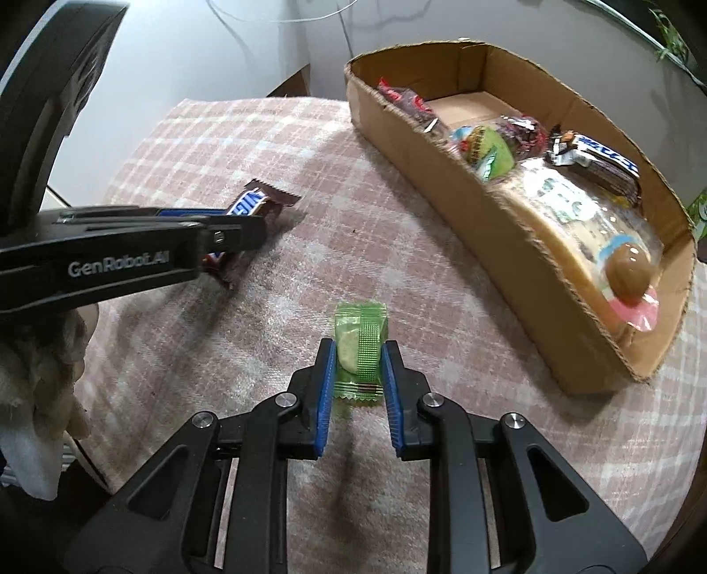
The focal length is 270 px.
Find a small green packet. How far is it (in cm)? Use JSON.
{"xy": [359, 326], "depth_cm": 12.4}
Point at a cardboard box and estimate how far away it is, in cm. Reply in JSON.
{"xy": [469, 82], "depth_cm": 20.7}
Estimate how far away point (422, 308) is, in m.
0.144
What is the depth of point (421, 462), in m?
0.111
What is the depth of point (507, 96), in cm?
19.5
